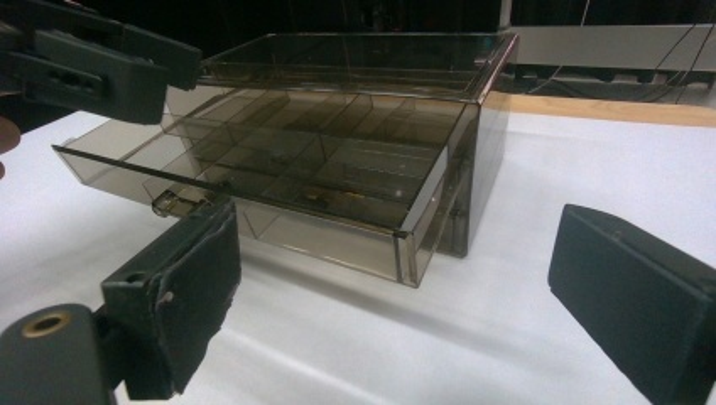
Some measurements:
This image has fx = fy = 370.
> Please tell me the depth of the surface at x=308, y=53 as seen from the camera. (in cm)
~33.9 cm
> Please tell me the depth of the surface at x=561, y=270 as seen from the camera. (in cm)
~8.4 cm
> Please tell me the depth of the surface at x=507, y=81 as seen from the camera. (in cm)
~24.9 cm
